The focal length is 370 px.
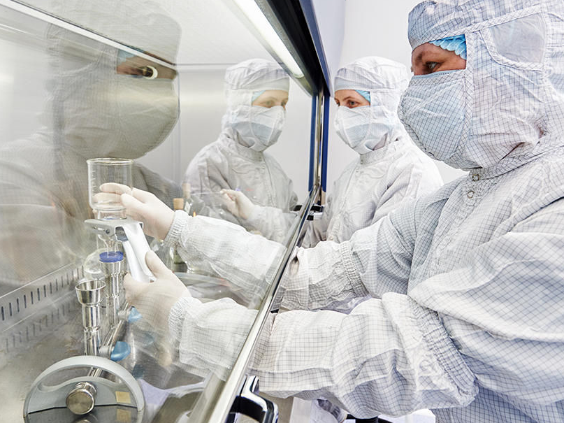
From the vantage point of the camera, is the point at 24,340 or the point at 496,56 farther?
the point at 496,56

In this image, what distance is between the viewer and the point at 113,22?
41 centimetres

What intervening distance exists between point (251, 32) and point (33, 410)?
2.28 feet

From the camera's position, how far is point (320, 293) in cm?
105

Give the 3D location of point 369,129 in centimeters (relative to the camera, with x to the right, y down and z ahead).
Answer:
(42, -40, 177)

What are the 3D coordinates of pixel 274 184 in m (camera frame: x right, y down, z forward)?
(-0.02, -0.09, 1.18)

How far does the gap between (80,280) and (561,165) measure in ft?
2.70

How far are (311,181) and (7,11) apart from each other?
88.2 inches

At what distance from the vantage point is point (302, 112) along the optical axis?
172 cm

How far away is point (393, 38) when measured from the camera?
2696 mm

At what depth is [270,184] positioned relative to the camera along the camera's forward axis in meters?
1.12

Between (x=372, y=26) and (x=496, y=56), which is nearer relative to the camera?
(x=496, y=56)

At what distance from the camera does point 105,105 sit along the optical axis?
454mm

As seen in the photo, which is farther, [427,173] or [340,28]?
[340,28]

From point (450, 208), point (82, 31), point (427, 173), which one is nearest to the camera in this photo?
point (82, 31)

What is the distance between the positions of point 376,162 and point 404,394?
1.36 m

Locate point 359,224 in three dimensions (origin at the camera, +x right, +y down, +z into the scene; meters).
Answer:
(0.36, 0.06, 1.71)

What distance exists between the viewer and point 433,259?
2.73 feet

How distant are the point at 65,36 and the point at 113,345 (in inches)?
15.2

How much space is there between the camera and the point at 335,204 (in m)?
1.92

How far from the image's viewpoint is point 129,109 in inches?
18.7

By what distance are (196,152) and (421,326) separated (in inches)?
18.0

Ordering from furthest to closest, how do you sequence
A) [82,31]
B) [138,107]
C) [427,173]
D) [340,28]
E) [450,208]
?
1. [340,28]
2. [427,173]
3. [450,208]
4. [138,107]
5. [82,31]
